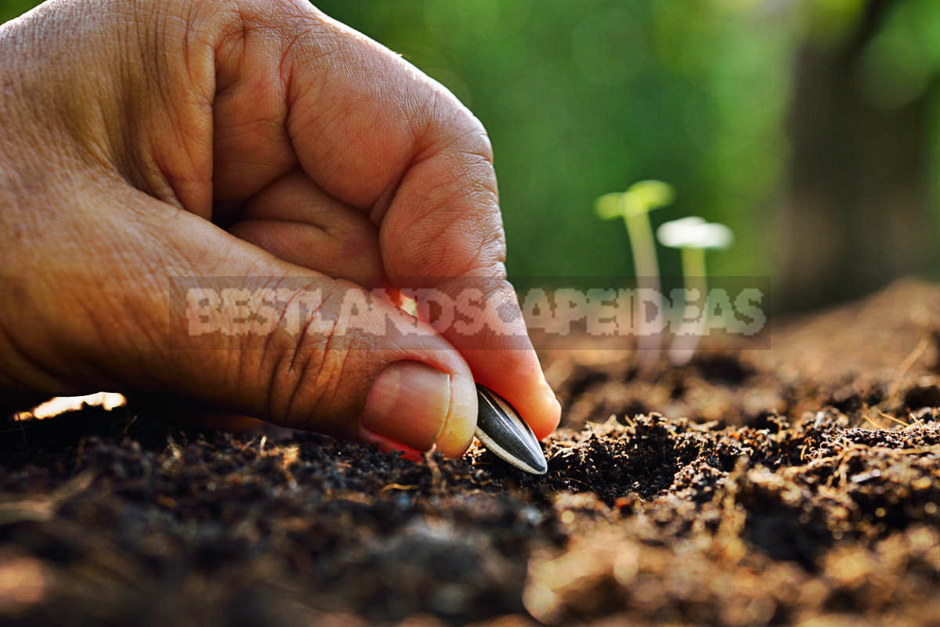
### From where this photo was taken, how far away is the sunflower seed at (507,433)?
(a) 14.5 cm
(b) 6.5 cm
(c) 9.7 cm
c

